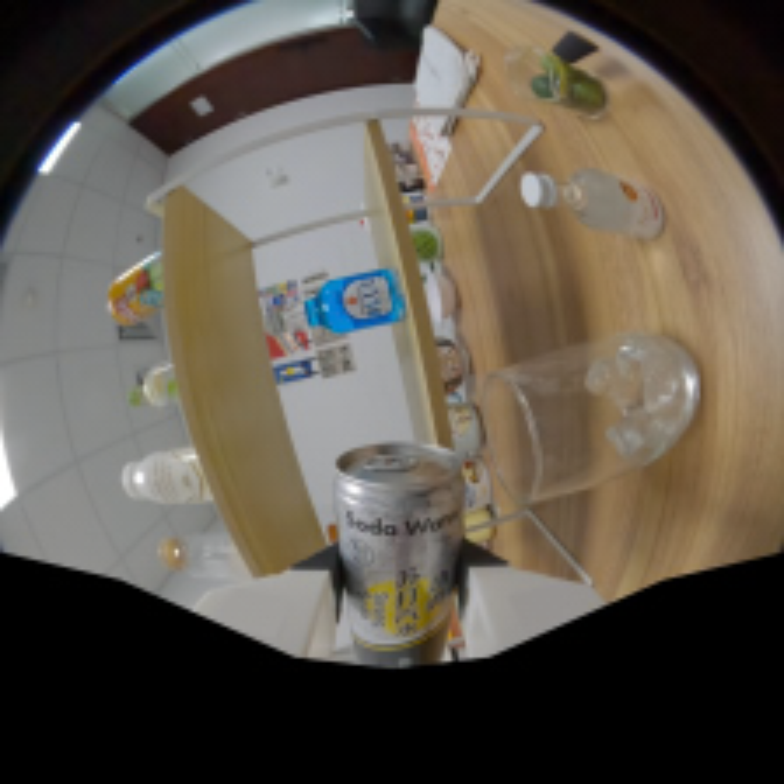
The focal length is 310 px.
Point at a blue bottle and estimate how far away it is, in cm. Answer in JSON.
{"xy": [372, 299], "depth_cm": 19.0}
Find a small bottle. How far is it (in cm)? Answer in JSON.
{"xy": [600, 201], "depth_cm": 9.8}
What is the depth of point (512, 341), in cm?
39.0
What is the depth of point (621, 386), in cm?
10.0
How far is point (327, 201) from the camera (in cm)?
181.1
